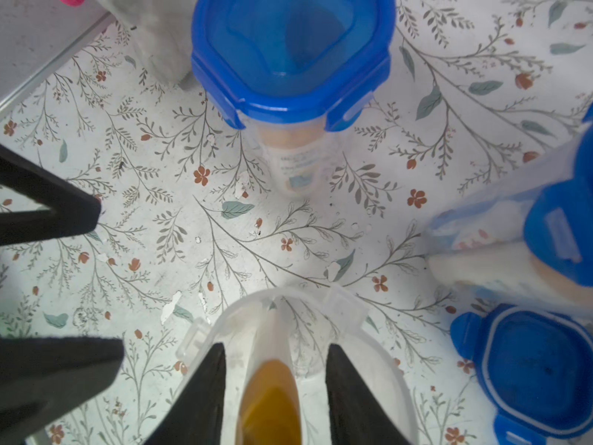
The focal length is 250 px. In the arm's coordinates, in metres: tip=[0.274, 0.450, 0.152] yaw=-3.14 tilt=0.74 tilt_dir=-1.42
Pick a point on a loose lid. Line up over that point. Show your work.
Loose lid: at (539, 370)
Spot straight below the gripper: (296, 321)
Error right in the image ≈ 0.187 m
Error up in the image ≈ -0.029 m
Image right, in the arm's axes = (cos(yaw), sin(yaw)) = (cos(-3.14), sin(-3.14)) = (-1.000, -0.002)
Image up, in the arm's axes = (-sin(yaw), cos(yaw)) = (0.002, -1.000)
Move = error right · image right + error up · image up = 0.187 · (-1.000, -0.002) + (-0.029) · (0.002, -1.000) = (-0.187, 0.029) m
Target = tip + move = (0.274, 0.450) + (-0.187, 0.029) = (0.087, 0.479) m
Distance to move = √((-0.187)² + 0.029²) = 0.189 m
Lined up before moving (within 0.02 m)? 0.189 ≥ 0.02, so no
